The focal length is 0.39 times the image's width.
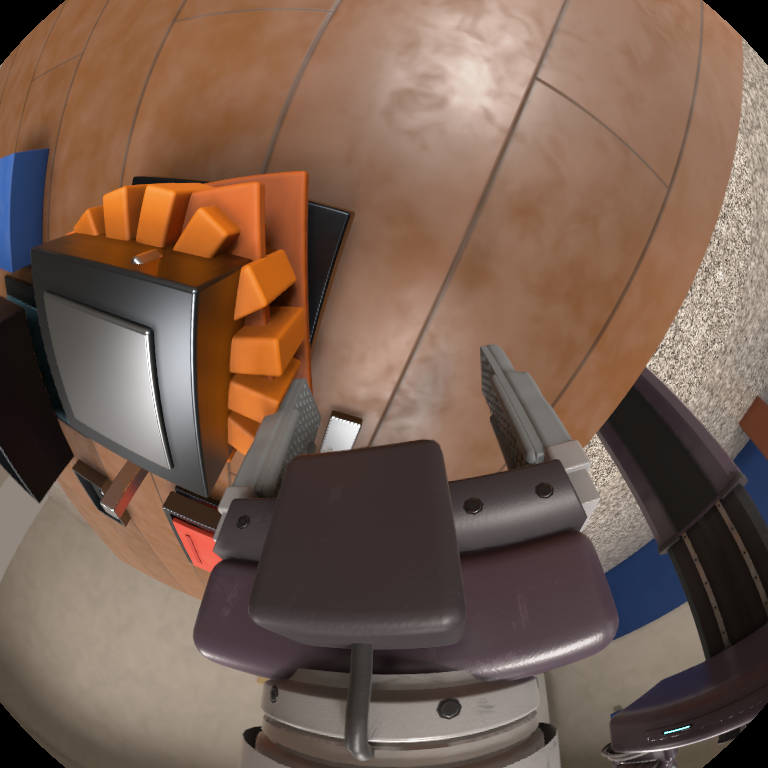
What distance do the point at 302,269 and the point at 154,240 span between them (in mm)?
76

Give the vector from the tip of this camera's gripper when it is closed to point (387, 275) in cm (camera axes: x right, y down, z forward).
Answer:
(-0.4, -7.2, 3.2)

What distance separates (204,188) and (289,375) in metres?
0.101

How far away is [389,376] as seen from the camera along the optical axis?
0.765 feet

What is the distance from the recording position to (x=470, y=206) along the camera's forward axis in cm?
16.2

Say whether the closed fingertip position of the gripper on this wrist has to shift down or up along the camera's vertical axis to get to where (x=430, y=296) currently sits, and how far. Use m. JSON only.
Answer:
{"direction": "up", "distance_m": 0.059}

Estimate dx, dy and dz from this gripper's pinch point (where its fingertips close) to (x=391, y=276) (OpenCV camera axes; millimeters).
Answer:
(-1, -71, 32)

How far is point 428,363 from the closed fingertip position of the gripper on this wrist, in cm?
7.5

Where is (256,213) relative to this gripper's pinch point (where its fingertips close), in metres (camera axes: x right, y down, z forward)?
(-0.054, -0.065, -0.064)

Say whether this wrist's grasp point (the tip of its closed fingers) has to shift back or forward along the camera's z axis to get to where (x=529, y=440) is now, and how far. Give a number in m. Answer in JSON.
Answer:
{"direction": "back", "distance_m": 0.070}

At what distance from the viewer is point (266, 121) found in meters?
0.130

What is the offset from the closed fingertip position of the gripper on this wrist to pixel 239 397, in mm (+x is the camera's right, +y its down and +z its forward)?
(-72, 6, -31)

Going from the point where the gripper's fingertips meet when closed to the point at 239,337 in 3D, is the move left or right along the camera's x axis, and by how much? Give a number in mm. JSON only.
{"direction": "left", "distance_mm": 65}

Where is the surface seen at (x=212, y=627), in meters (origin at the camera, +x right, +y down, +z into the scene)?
(-0.039, 0.055, 0.044)

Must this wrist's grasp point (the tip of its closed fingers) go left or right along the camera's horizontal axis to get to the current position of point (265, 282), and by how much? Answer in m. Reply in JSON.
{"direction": "left", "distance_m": 0.051}

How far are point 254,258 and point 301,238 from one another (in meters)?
0.039

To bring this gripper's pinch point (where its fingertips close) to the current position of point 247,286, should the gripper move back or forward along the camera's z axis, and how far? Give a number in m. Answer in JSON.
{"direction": "back", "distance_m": 0.059}

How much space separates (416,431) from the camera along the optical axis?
26.4 centimetres

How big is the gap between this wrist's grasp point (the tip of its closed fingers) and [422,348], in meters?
0.070

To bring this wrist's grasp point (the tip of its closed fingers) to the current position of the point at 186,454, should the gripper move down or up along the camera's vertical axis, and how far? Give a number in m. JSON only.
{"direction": "down", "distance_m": 0.031}
